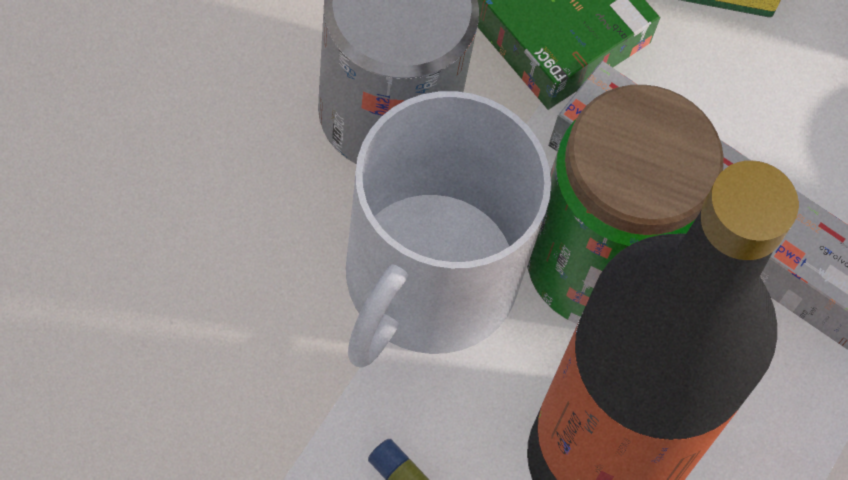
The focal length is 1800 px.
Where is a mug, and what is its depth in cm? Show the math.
Position in the image: (442, 208)
Edge pixels: (350, 223), (534, 242)
Span in the image = sqrt((534 - 350)^2 + (242 - 223)^2) = 185 px
Actual span: about 8.7 cm
Distance from the camera = focal length * actual span / span in the image = 1800 * 8.7 / 185 = 84.6 cm
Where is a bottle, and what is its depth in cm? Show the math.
Position in the image: (669, 341)
Edge pixels: (591, 295), (765, 372)
Span in the image = sqrt((765 - 591)^2 + (372 - 295)^2) = 190 px
Actual span: about 7.4 cm
Distance from the camera = focal length * actual span / span in the image = 1800 * 7.4 / 190 = 70.1 cm
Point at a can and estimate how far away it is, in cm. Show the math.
Position in the image: (388, 60)
Edge pixels: (319, 82), (465, 82)
Span in the image = 465 - 319 = 146 px
Actual span: about 7.4 cm
Distance from the camera = focal length * actual span / span in the image = 1800 * 7.4 / 146 = 91.2 cm
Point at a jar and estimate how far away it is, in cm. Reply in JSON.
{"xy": [620, 187], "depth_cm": 80.0}
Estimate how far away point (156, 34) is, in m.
0.960
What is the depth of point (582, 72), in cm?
94.5
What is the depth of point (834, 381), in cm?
91.1
